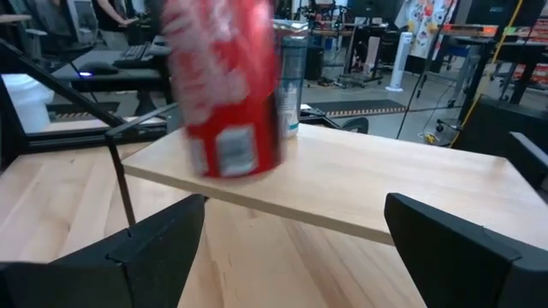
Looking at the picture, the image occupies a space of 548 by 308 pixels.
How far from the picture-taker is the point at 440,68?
4468 millimetres

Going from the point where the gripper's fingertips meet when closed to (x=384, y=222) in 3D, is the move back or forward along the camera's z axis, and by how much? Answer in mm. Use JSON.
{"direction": "forward", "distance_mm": 120}

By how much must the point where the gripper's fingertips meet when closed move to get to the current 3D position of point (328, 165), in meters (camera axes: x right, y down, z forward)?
(0.052, -0.008, 0.196)

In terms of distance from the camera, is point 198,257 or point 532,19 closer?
point 198,257

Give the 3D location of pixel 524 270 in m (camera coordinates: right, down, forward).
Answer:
(0.050, 0.023, 0.054)

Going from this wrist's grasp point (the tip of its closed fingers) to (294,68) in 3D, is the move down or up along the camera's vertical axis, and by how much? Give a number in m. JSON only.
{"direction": "up", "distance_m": 0.117}

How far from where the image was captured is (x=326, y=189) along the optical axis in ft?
0.87

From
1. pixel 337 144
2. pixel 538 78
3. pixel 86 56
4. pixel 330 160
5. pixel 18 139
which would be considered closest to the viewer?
pixel 330 160

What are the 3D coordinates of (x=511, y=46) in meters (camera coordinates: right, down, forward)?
(1.880, -0.858, 2.159)

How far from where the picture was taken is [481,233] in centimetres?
7.0

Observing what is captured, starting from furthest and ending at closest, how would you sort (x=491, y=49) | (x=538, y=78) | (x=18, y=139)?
(x=538, y=78) > (x=491, y=49) > (x=18, y=139)

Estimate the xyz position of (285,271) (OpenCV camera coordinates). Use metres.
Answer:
(0.018, 0.147, 0.354)

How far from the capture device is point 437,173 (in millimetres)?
302

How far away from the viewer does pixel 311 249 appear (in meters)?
0.39

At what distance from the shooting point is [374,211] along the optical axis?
23.9 cm

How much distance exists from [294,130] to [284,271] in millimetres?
181

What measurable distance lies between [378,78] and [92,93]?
4.50 meters

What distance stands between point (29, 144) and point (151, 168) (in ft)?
1.66

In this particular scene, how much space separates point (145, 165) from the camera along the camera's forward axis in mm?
288

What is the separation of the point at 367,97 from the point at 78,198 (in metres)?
3.96

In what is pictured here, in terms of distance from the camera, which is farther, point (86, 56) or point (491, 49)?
point (491, 49)

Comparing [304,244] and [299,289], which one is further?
[304,244]

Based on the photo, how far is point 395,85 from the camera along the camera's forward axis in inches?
171.88

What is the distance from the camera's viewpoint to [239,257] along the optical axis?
1.217 ft

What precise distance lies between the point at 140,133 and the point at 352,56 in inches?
179.12

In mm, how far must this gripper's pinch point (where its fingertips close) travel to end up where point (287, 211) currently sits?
135

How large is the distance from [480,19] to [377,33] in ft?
6.94
